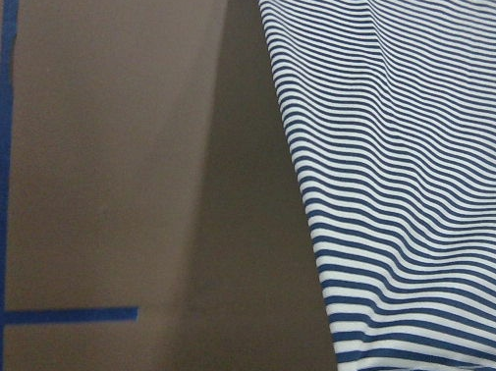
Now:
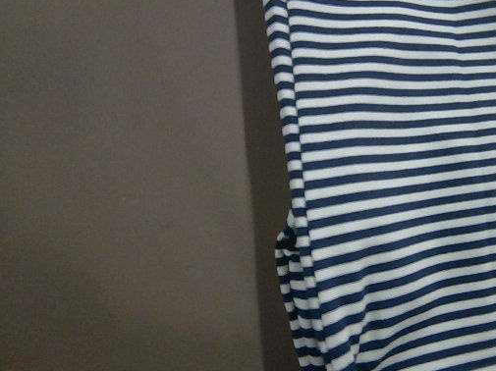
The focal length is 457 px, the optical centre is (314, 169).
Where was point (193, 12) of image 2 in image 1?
out of view
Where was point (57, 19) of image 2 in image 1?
out of view
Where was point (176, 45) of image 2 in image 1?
out of view
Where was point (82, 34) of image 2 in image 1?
out of view
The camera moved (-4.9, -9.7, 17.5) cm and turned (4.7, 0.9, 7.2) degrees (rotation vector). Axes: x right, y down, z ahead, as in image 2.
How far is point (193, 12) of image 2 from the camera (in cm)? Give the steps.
Match in image 1: out of view, so can't triangulate
Estimated depth ≈ 18.5 cm
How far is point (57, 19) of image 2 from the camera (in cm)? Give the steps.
Match in image 1: out of view, so can't triangulate
Estimated depth ≈ 17.5 cm
